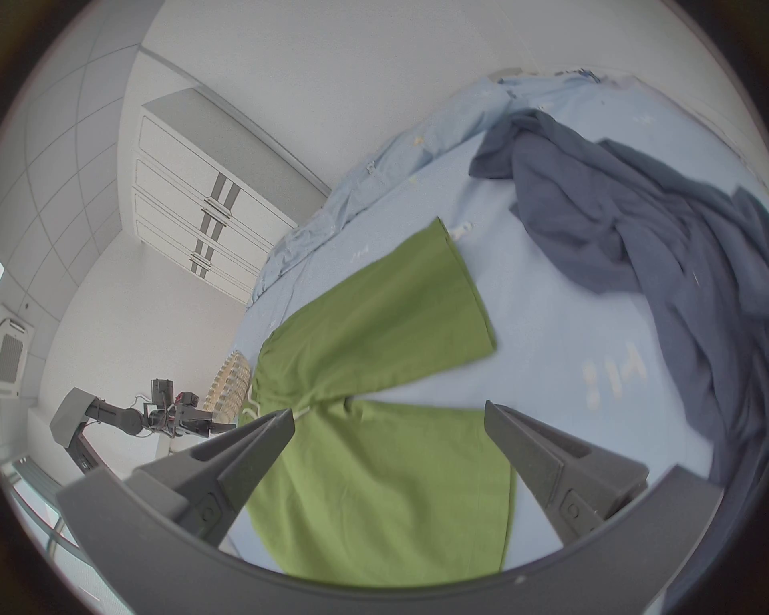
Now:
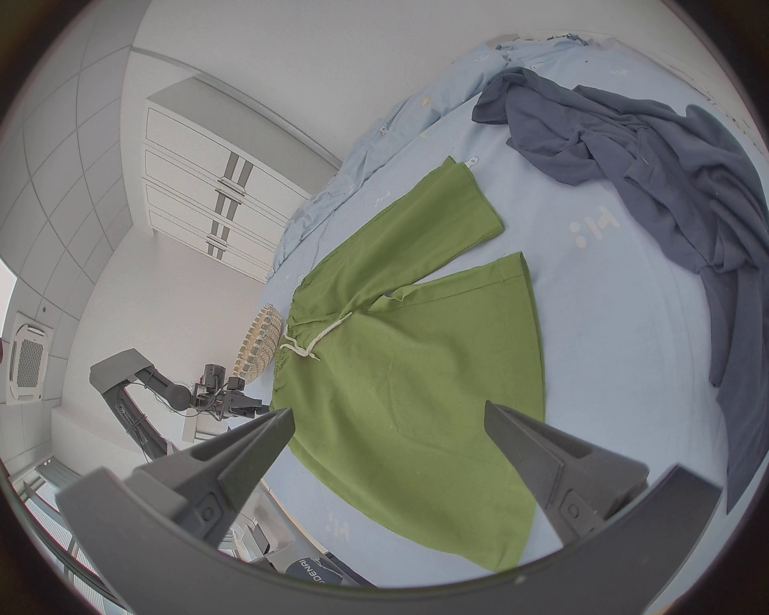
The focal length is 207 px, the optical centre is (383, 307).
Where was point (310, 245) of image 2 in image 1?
[286, 285]
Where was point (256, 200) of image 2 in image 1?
[242, 223]
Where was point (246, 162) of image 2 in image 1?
[234, 185]
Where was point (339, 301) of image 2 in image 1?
[300, 384]
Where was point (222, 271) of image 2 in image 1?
[204, 290]
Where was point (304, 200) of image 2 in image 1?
[289, 229]
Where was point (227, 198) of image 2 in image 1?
[213, 219]
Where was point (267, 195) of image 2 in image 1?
[252, 220]
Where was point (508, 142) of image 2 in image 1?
[513, 209]
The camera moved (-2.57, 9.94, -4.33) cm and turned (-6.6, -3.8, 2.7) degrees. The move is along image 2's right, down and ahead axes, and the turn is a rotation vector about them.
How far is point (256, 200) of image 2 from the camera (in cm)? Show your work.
Same point in image 1: (242, 223)
Lens distortion: too large to triangulate
Estimated depth ≈ 132.3 cm
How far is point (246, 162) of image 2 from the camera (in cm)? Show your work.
Same point in image 1: (234, 185)
Lens distortion: too large to triangulate
Estimated depth ≈ 104.2 cm
